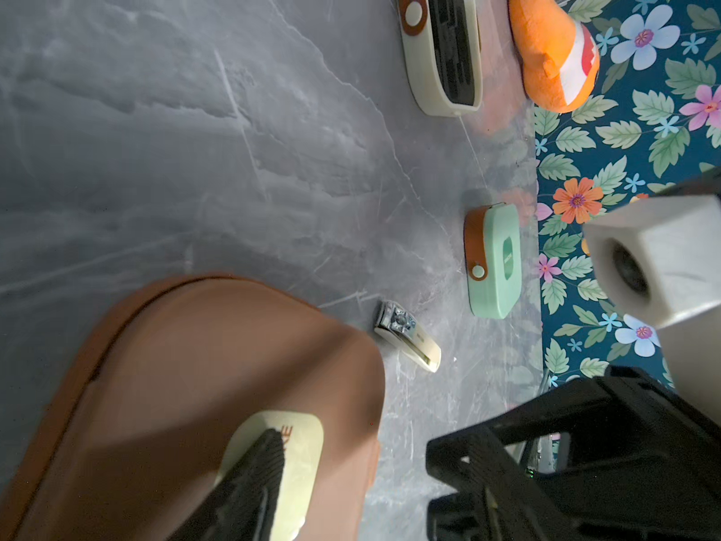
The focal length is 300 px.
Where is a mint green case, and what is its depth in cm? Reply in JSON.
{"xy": [493, 294], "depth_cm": 27.1}
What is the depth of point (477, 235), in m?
0.263
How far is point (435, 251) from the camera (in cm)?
22.7
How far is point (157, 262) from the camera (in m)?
0.089
